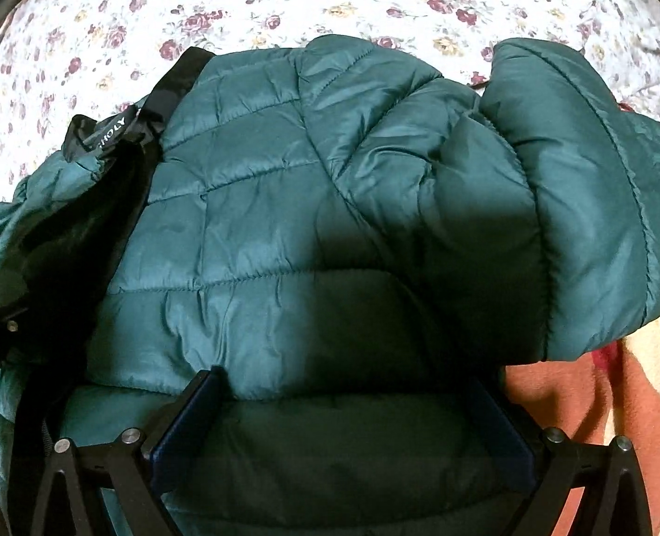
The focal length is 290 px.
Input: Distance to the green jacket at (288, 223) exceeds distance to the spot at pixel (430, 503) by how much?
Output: 56mm
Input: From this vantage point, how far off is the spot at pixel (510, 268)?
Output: 66mm
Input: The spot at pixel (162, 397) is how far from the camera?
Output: 90mm
